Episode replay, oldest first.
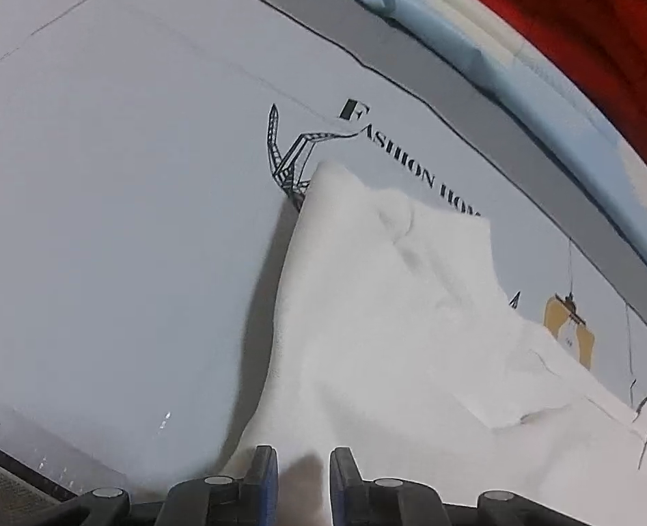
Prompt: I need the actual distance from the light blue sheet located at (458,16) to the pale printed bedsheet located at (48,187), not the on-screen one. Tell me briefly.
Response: Roughly 39.0cm in a straight line.

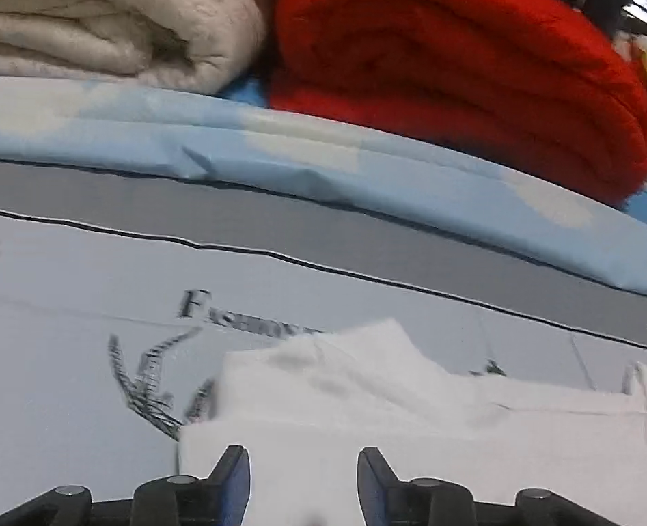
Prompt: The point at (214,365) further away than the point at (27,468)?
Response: yes

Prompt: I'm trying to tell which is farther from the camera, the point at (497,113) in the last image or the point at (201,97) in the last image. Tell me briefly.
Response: The point at (497,113) in the last image is the farther one.

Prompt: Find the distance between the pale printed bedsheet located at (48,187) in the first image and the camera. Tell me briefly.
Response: Maybe 18.6cm.

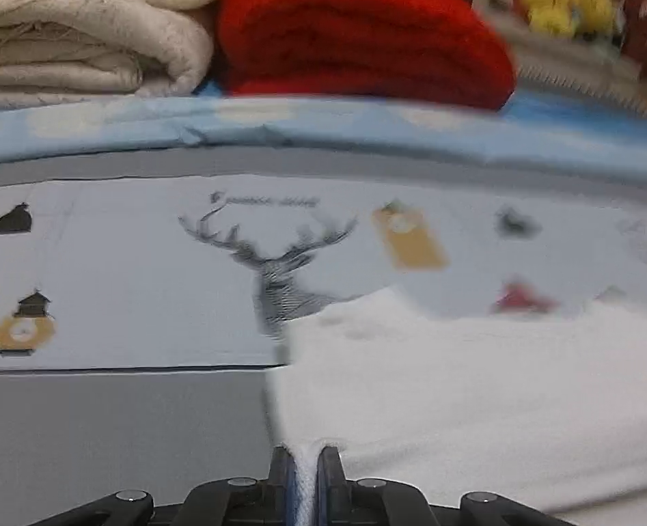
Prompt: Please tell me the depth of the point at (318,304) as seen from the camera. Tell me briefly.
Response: Close to 45.4cm.

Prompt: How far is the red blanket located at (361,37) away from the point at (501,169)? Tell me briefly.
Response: Roughly 32.5cm.

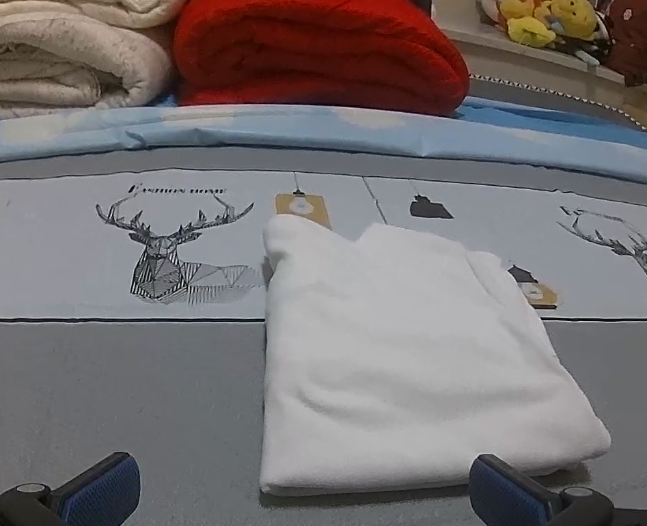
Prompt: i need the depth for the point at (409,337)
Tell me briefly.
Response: The point at (409,337) sits about 34.7cm away.

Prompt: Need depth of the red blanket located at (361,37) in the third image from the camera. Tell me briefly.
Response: Estimated at 81.8cm.

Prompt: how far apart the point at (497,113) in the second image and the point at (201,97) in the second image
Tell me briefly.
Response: 35.5cm

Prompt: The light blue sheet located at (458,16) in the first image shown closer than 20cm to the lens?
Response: no

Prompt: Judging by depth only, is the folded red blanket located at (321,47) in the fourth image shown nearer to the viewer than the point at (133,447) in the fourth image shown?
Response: no

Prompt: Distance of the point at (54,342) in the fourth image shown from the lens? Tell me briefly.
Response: Somewhere near 37.4cm.

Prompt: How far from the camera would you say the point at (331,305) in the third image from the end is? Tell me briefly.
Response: 34.4cm or so.

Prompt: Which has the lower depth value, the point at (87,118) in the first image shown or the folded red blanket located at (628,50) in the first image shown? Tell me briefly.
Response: The point at (87,118) in the first image shown sits closer.

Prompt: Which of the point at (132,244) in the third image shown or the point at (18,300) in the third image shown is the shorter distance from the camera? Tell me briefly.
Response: the point at (18,300) in the third image shown

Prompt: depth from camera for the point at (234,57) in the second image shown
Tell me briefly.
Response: About 52.0cm from the camera.

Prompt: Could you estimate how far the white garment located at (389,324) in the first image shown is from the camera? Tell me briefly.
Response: The depth is 23.1cm.

